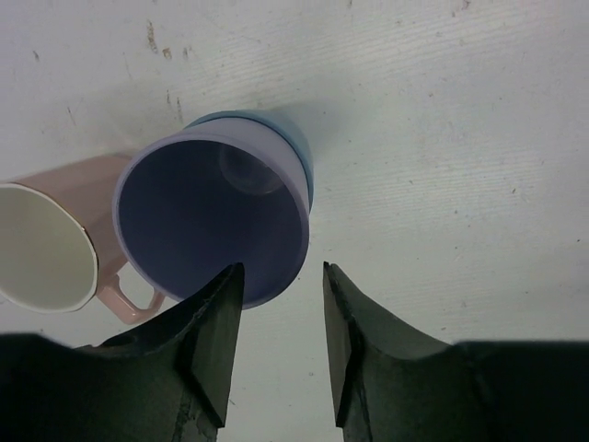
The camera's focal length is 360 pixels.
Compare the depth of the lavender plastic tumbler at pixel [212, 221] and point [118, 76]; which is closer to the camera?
The lavender plastic tumbler at pixel [212, 221].
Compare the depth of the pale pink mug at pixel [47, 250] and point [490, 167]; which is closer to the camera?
The pale pink mug at pixel [47, 250].
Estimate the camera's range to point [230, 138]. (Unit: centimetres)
About 13.3 cm.
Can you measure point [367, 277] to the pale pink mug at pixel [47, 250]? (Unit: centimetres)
About 23.7 cm.
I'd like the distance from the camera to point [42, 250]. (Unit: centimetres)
About 22.4 cm.
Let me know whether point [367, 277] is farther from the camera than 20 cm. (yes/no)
Yes.
